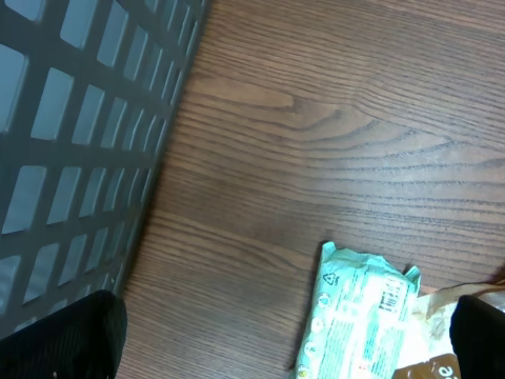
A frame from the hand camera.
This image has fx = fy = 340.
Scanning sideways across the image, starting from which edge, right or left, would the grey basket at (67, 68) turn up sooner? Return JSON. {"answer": "left"}
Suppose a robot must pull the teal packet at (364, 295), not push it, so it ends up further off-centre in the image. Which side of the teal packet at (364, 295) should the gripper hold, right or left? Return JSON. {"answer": "right"}
